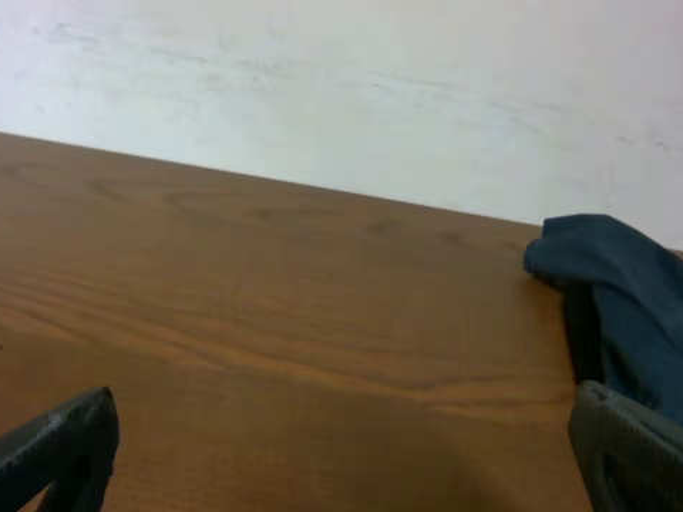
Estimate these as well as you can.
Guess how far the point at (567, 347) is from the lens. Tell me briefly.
It's about 39.5 cm away.
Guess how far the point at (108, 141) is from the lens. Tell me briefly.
It's about 61.5 cm away.
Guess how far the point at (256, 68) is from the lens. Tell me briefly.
It's about 54.9 cm away.
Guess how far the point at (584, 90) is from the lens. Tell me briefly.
It's about 52.1 cm away.
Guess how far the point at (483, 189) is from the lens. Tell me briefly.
It's about 59.0 cm away.
